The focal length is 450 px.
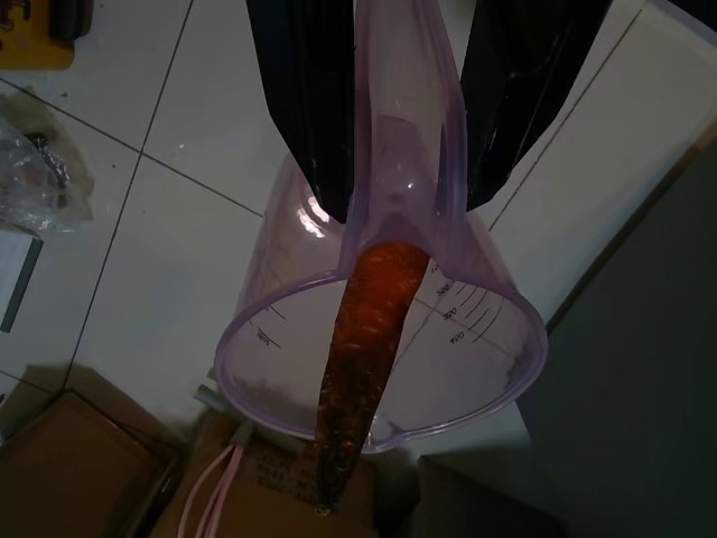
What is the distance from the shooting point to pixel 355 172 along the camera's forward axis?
8.5cm

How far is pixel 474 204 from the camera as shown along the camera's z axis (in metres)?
0.088

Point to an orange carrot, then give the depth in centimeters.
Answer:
(364, 337), 8.8 centimeters

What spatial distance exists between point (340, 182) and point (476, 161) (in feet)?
0.085

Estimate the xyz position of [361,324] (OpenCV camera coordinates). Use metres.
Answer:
(0.001, 0.009, 0.087)

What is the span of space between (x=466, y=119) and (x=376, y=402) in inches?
2.49

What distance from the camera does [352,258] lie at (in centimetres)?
8.5

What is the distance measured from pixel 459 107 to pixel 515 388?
0.115m

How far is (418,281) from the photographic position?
0.090 meters

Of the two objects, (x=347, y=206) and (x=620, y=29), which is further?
(x=620, y=29)

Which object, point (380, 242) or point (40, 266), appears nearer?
point (380, 242)

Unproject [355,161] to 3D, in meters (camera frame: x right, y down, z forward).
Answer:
(0.000, -0.023, 0.085)

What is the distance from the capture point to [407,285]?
0.087 m

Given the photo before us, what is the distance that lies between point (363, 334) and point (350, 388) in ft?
0.051

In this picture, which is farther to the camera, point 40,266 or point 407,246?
point 40,266

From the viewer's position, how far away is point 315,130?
7.3 centimetres

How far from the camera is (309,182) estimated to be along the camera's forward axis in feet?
0.269

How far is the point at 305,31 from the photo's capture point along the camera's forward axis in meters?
0.062

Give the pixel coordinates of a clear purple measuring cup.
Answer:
[448, 325]
